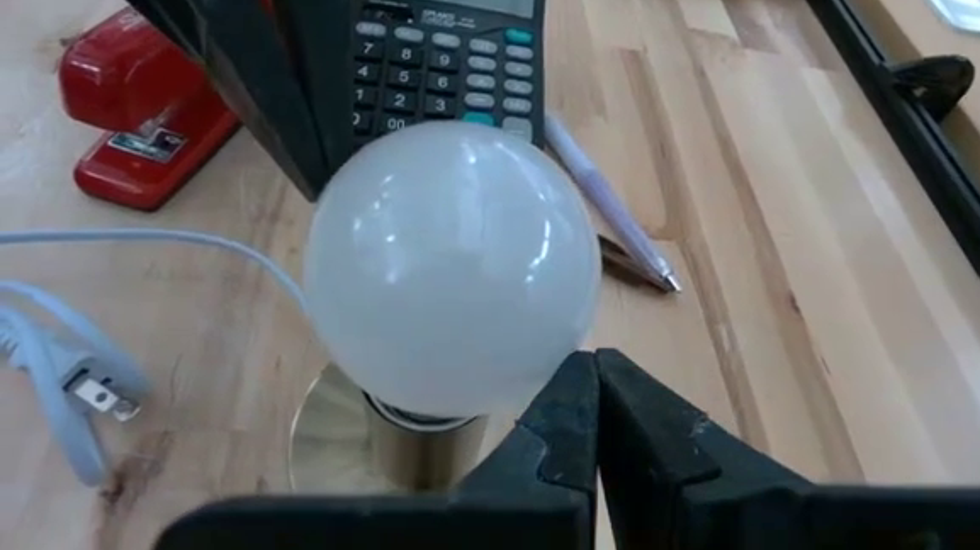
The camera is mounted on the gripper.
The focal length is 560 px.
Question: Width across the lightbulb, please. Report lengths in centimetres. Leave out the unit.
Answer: 5.8

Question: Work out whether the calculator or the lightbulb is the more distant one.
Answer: calculator

